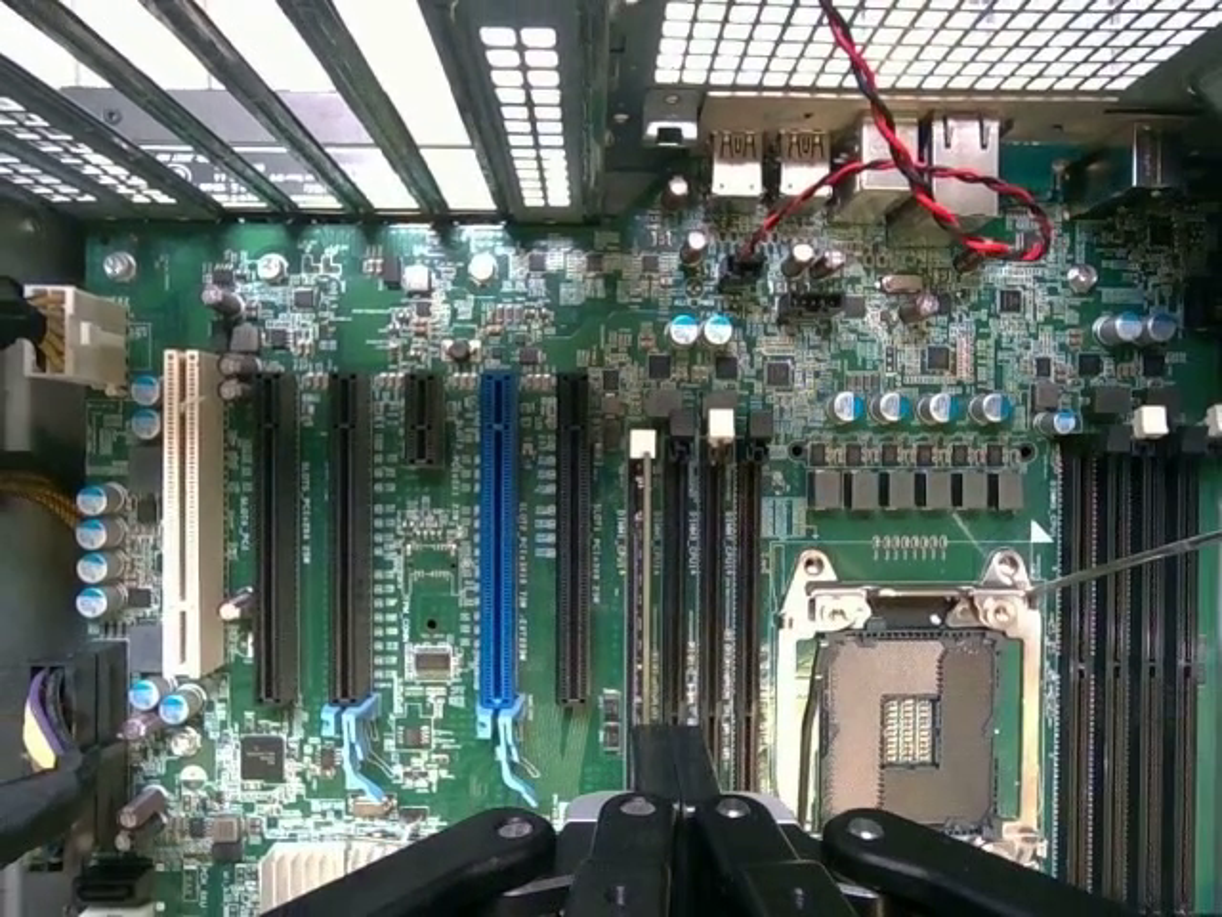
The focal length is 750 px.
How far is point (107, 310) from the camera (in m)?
0.197
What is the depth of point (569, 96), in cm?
13.7
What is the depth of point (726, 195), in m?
0.196
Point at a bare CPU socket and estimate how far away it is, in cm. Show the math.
Pixel: (915, 723)
Edges: (778, 704), (1039, 704)
Size in the image = 1039 − 778 = 261 px
Real size ≈ 7.6 cm
Depth = focal length × real size ÷ size in the image = 750 × 7.6 ÷ 261 = 21.8 cm
